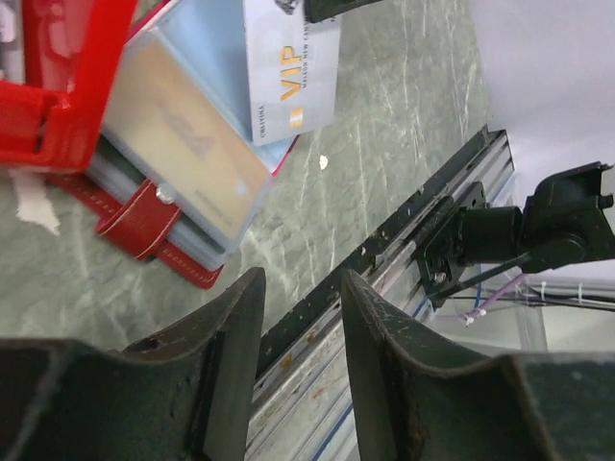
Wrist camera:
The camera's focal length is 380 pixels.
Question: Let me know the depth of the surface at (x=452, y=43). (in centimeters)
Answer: 46.8 centimeters

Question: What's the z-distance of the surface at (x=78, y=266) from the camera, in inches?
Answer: 6.0 inches

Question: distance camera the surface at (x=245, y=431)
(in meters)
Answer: 0.108 meters

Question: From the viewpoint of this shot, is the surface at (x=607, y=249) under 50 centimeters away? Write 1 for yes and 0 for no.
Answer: 1

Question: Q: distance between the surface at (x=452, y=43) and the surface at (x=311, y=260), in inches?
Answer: 14.8 inches

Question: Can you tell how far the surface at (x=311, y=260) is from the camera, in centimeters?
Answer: 25.7 centimeters

